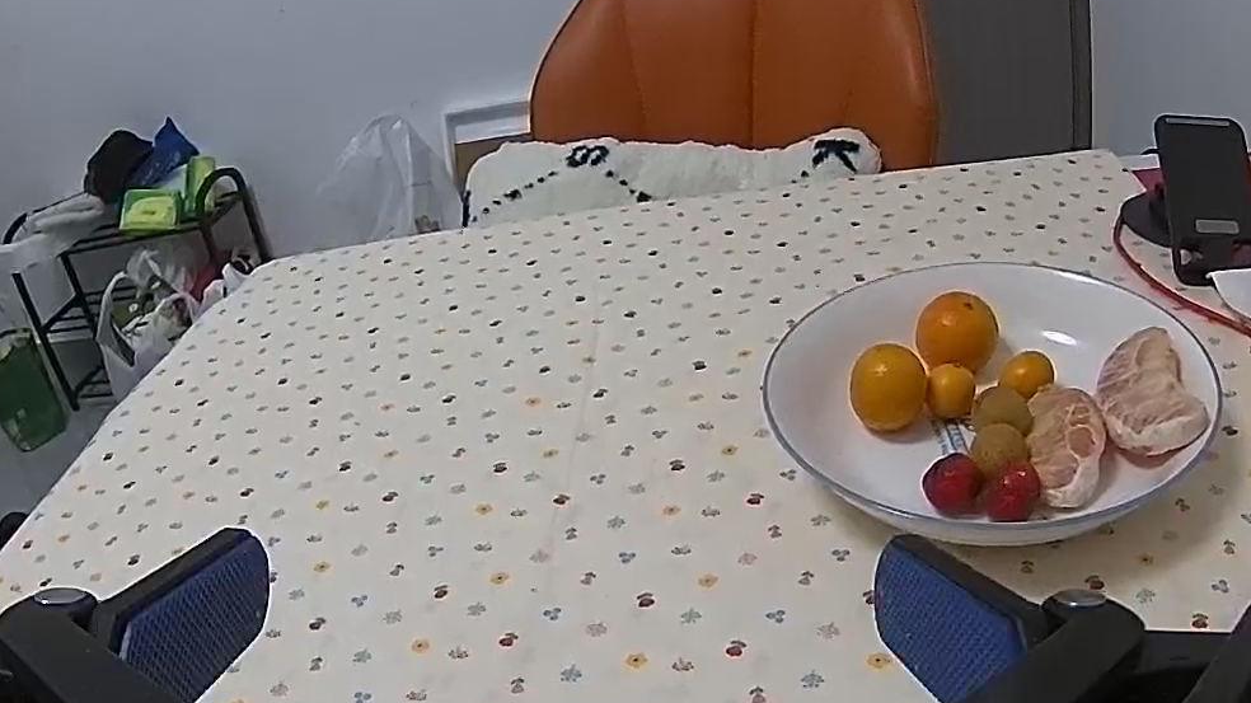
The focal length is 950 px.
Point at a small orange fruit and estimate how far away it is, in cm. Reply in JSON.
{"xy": [889, 382], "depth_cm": 39.8}
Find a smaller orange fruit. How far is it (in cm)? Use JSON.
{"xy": [952, 387], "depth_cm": 39.9}
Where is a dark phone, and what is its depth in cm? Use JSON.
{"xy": [1207, 169], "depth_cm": 48.2}
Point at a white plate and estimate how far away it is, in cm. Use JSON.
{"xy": [1058, 313], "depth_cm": 42.9}
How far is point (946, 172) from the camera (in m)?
0.675
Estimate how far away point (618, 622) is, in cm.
35.2
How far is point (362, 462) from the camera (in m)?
0.486
